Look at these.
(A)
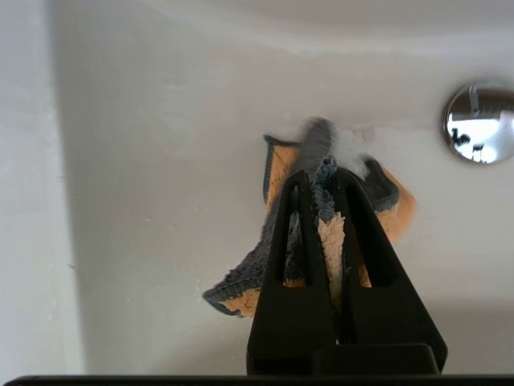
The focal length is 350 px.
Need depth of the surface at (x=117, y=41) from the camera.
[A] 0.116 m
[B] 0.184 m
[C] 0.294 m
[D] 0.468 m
C
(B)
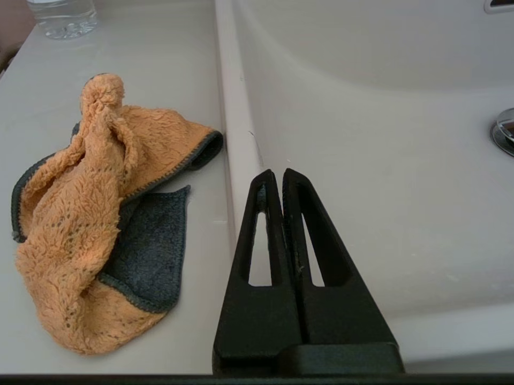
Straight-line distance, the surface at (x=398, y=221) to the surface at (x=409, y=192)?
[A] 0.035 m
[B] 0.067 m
A
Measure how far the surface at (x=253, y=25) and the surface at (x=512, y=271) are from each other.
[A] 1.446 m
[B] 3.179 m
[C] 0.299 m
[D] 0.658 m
C
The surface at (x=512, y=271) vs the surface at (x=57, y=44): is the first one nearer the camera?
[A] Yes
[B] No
A
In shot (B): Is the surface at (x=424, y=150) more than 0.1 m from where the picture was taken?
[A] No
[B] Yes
B
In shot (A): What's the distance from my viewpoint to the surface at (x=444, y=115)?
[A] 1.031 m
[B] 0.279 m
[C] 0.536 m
B
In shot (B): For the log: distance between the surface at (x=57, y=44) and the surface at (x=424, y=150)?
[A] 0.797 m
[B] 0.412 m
B
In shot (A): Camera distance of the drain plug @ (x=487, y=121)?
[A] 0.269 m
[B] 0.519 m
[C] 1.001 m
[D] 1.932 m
A
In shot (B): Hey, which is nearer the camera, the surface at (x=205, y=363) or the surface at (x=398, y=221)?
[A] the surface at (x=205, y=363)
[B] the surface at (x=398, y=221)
A
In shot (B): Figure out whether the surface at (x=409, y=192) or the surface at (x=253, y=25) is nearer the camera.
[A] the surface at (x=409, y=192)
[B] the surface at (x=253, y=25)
A
